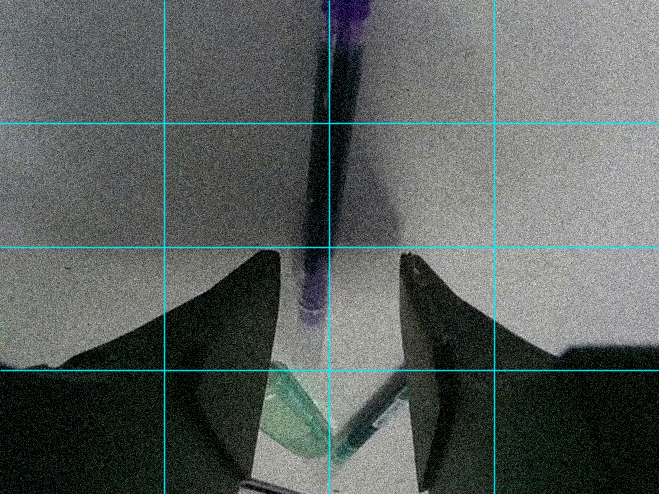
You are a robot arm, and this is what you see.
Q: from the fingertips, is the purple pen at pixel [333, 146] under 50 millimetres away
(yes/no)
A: yes
